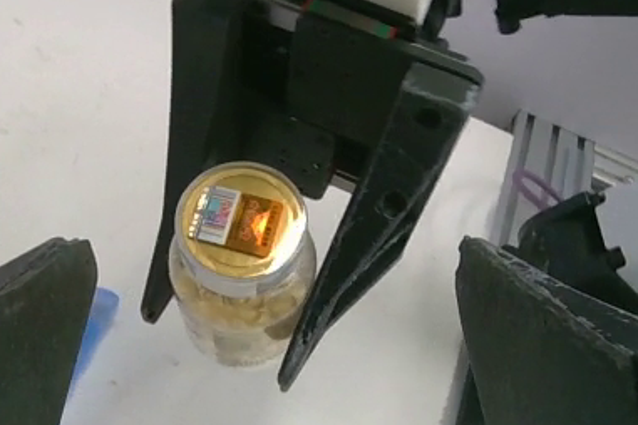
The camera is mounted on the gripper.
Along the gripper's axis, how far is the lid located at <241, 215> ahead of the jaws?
34 mm.
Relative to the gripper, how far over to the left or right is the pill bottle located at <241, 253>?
9 mm to the left.
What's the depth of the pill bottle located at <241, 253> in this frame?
191 mm.
